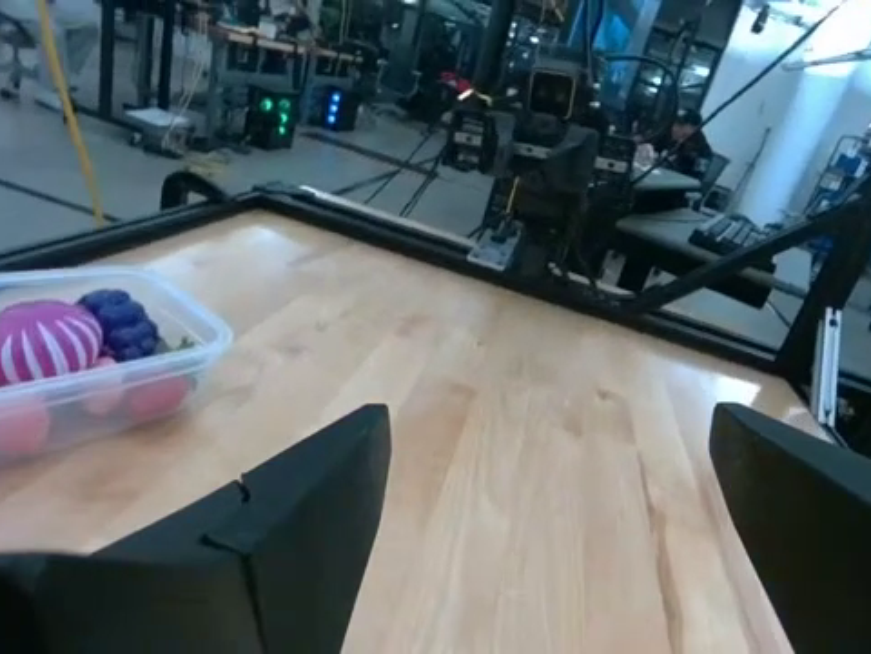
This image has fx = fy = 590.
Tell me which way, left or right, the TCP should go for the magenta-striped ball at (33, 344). Left
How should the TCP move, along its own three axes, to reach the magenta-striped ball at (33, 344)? Left 24.5 cm; down 4.9 cm; forward 17.3 cm
